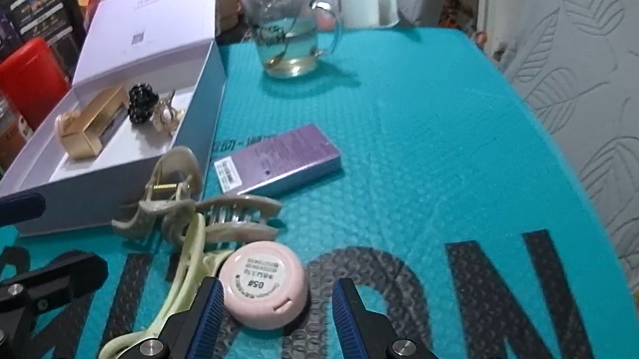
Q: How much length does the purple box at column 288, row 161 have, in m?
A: In the real world, the longest dimension of the purple box at column 288, row 161 is about 0.090 m.
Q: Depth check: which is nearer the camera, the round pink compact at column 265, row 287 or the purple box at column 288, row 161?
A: Between the round pink compact at column 265, row 287 and the purple box at column 288, row 161, the one more in the foreground is the round pink compact.
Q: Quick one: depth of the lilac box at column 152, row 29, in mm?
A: Relative to the camera, the lilac box at column 152, row 29 sits at a depth of 367 mm.
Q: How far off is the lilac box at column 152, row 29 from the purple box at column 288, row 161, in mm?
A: Measured in 3D, the distance from the purple box at column 288, row 161 to the lilac box at column 152, row 29 is 300 mm.
